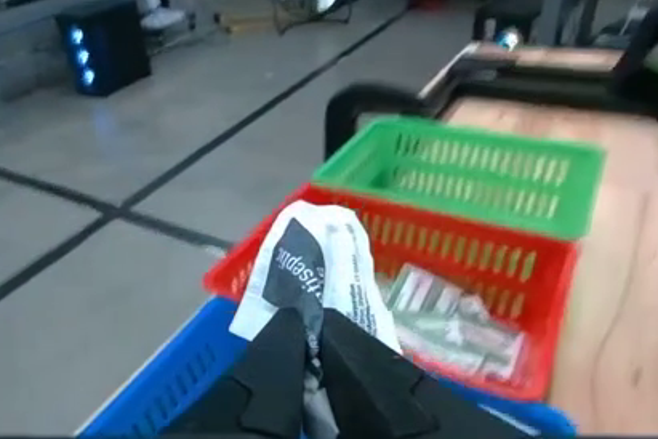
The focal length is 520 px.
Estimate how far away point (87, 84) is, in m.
3.352
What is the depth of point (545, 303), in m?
0.245
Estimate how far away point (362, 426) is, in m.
0.073
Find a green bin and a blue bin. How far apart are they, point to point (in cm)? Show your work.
Green bin: at (509, 181), depth ≈ 36.1 cm
Blue bin: at (204, 350), depth ≈ 23.8 cm
Gap across the image ≈ 22.0 cm
Depth gap = 36.1 - 23.8 = 12.3 cm
Straight-line distance = √(gap across the image² + depth gap²) = √(22.0² + 12.3²) = 25.2 cm
